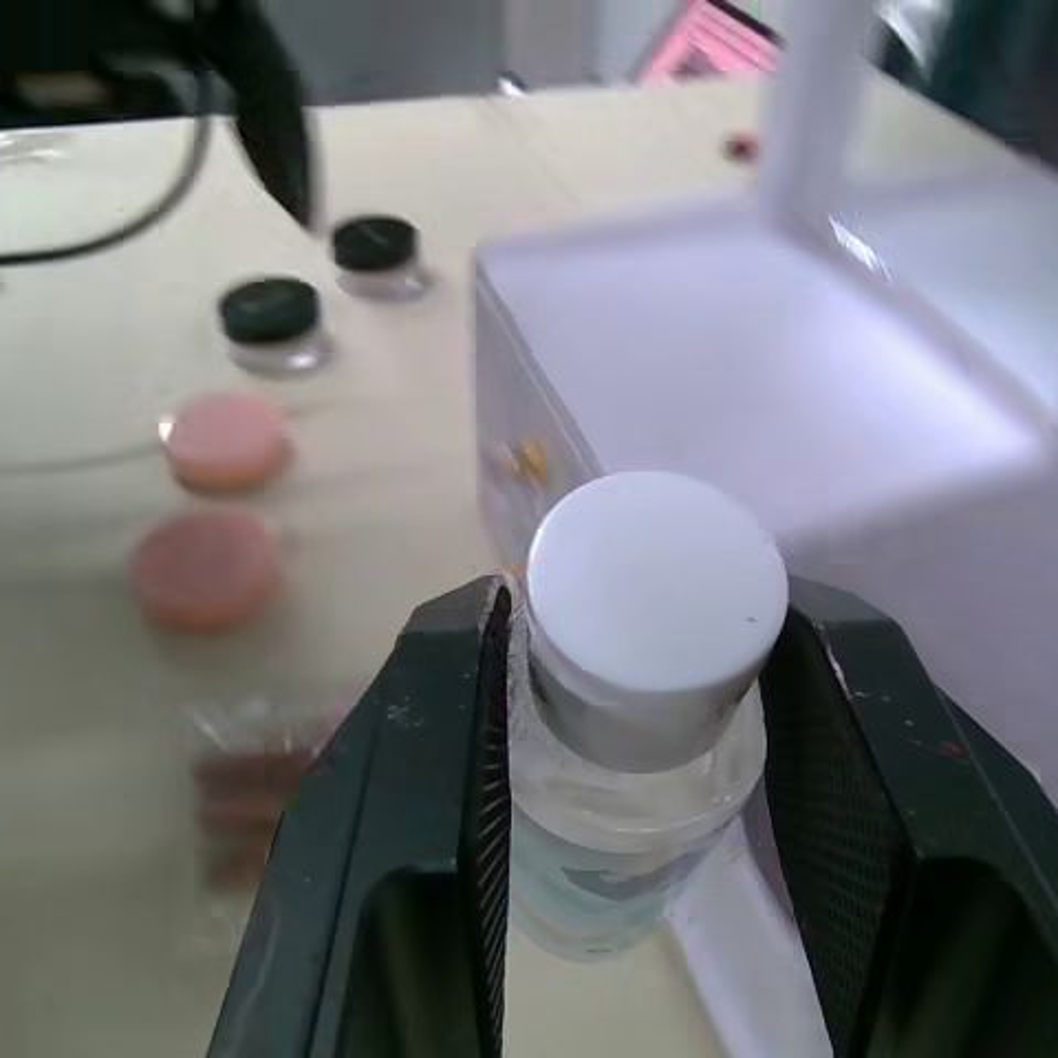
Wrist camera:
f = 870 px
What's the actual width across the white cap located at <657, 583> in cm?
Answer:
Close to 2.2 cm.
